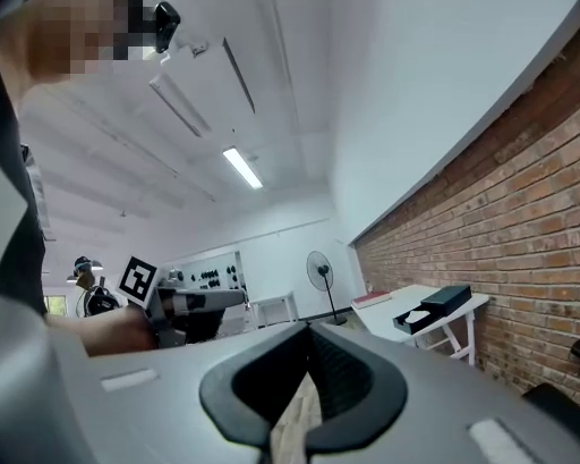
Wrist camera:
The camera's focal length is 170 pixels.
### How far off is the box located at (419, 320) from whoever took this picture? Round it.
0.5 m

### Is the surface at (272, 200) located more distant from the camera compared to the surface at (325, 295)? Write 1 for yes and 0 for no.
1

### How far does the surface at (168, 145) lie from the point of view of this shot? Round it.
2.4 m

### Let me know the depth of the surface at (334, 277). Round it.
3.5 m

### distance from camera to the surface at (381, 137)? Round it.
1.0 m

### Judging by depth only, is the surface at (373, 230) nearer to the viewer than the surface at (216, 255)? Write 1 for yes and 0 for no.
1

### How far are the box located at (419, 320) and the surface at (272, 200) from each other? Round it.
3.9 m

